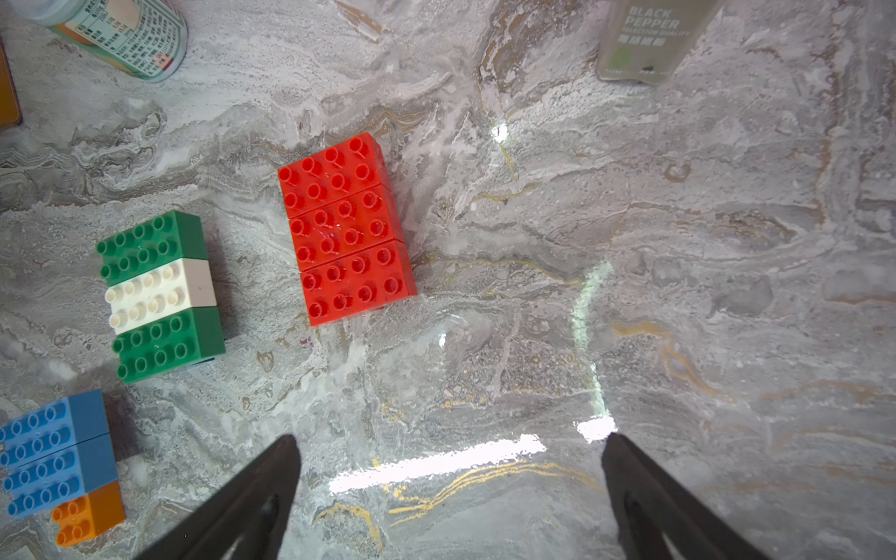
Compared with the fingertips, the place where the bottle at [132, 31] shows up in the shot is higher.
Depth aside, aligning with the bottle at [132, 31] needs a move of 23.5 cm left and 13.3 cm up.
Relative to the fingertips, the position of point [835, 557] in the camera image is lower.
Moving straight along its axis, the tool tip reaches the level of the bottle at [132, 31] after 21.6 cm.
